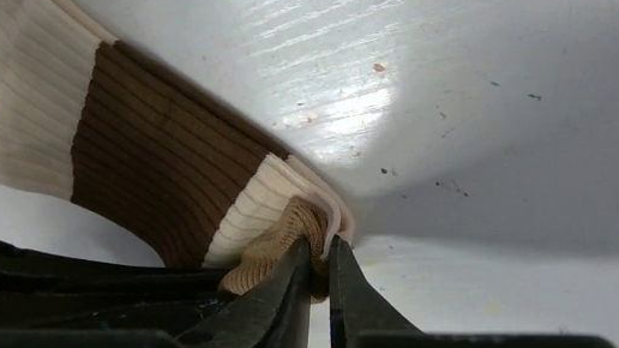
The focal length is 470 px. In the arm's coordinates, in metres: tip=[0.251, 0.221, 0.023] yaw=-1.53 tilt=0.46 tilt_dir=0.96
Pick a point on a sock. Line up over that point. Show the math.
Sock: pixel (79, 119)
Where the gripper would land: (333, 234)
Offset right in the image ≈ -0.099 m
Offset up in the image ≈ 0.026 m
Image right, in the arm's axes = (cos(yaw), sin(yaw)) = (cos(-1.53), sin(-1.53)) = (0.041, -0.999)
Image up, in the arm's axes = (-sin(yaw), cos(yaw)) = (0.999, 0.041)
Move = offset right × image right + offset up × image up = -0.099 × (0.041, -0.999) + 0.026 × (0.999, 0.041) = (0.022, 0.100) m
New position = tip + move = (0.251, 0.221) + (0.022, 0.100) = (0.273, 0.321) m
Distance to move = √(0.022² + 0.100²) = 0.102 m
Lined up already (within 0.02 m)? 0.102 ≥ 0.02, so no
